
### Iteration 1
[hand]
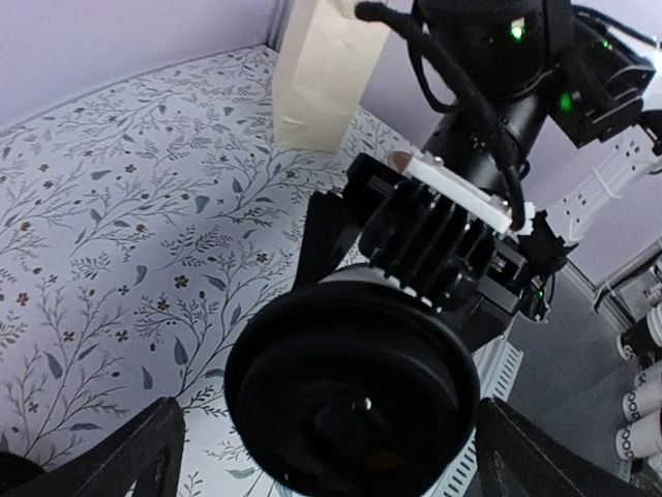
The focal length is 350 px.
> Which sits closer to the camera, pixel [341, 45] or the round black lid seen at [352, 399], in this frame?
round black lid seen at [352, 399]
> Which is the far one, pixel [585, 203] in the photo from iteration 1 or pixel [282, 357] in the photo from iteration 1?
pixel [585, 203] in the photo from iteration 1
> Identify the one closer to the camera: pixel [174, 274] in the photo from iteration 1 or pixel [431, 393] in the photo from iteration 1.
pixel [431, 393] in the photo from iteration 1

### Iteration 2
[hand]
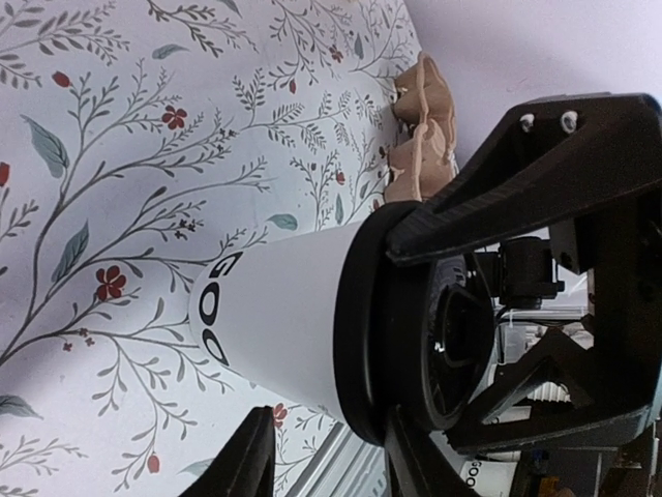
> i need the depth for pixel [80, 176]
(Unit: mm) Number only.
123
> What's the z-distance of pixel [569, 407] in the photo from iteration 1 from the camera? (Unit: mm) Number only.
440
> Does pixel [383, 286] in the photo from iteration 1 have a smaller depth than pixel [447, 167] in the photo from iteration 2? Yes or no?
Yes.

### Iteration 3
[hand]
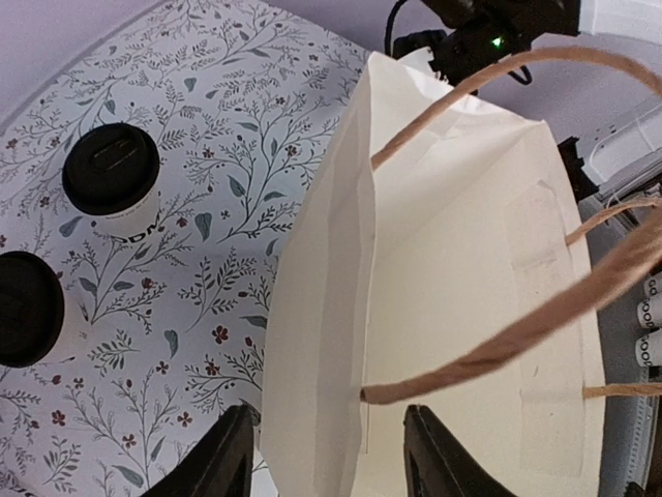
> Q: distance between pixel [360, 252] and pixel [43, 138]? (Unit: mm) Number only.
475
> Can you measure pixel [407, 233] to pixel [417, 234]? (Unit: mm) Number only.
9
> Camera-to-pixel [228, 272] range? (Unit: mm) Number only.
359
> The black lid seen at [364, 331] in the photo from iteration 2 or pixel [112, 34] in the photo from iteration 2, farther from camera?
pixel [112, 34] in the photo from iteration 2
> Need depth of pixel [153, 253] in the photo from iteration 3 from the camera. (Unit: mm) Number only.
343
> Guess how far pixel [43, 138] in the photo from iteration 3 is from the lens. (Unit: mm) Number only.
348
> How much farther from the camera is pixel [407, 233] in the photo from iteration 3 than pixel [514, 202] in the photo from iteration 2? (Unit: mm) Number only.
205
